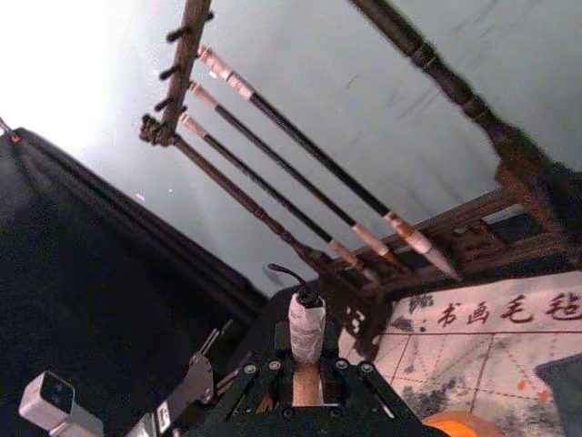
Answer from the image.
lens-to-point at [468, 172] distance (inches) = 14.5
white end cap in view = true
